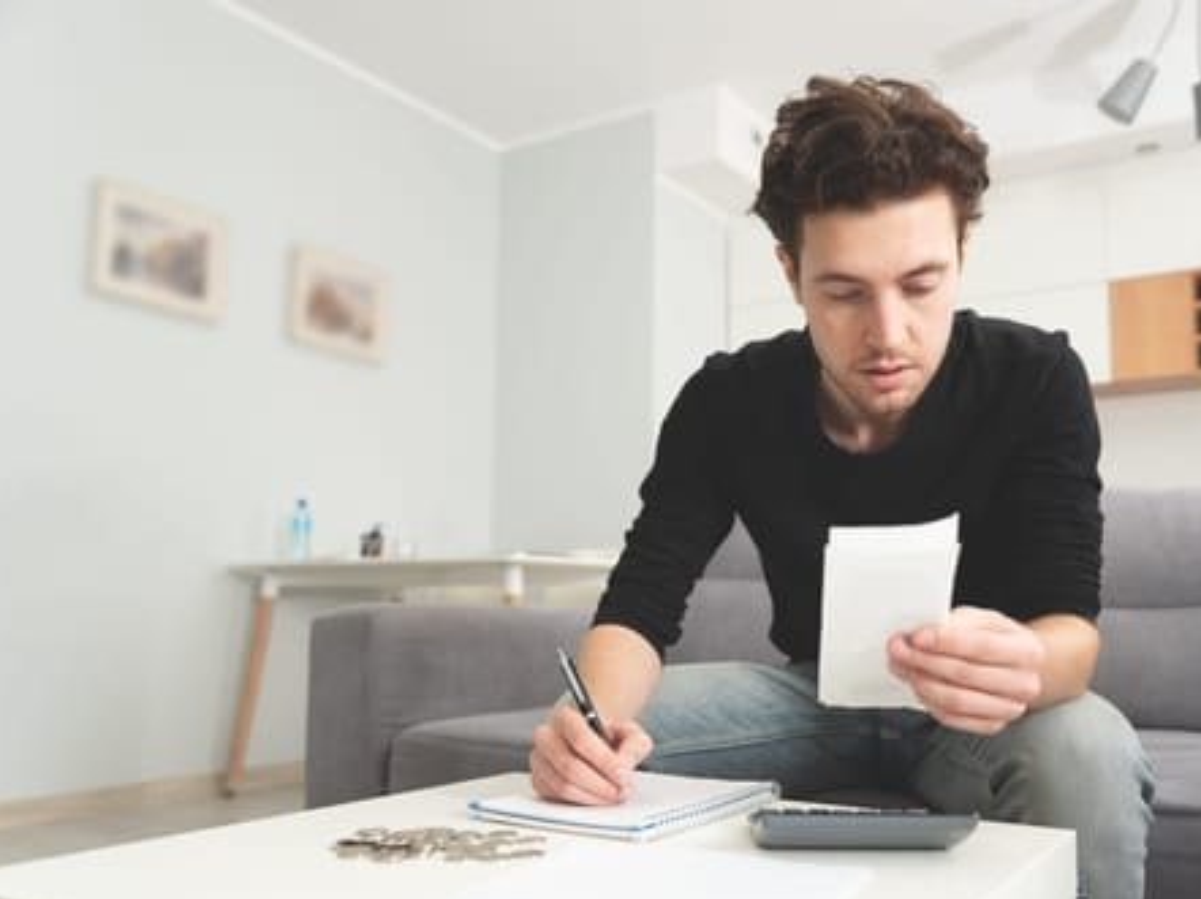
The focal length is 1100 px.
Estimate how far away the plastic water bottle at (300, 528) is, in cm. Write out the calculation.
Endpoints: (302, 497), (298, 559)
Real span ≈ 19.5 cm
Apparent span = √((302 − 298)² + (559 − 497)²) = 62 px
Distance from the camera = focal length × real span / apparent span = 1100 × 19.5 / 62 = 346.0 cm
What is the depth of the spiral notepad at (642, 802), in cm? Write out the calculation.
Endpoints: (470, 800), (776, 800)
Real span ≈ 23.2 cm
Apparent span = 776 − 470 = 306 px
Distance from the camera = focal length × real span / apparent span = 1100 × 23.2 / 306 = 83.4 cm
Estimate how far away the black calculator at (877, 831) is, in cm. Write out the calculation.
Endpoints: (749, 828), (974, 828)
Real span ≈ 14.7 cm
Apparent span = 974 − 749 = 225 px
Distance from the camera = focal length × real span / apparent span = 1100 × 14.7 / 225 = 71.9 cm
